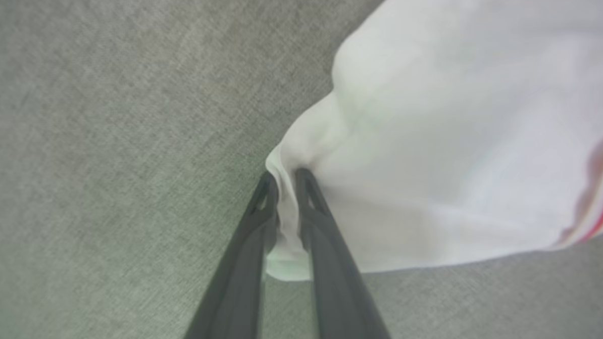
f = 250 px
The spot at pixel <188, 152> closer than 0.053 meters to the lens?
no

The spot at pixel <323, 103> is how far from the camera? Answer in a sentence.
It's about 0.085 meters away.

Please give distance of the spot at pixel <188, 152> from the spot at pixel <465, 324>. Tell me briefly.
~0.144 meters

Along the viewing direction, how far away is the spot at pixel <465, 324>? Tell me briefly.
0.114 meters, roughly.

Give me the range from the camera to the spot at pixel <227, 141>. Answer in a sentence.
I'd estimate 0.090 meters.

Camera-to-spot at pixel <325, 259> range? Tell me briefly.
0.066 meters from the camera.

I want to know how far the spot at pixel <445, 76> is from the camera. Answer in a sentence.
The camera is 0.079 meters from the spot at pixel <445, 76>.

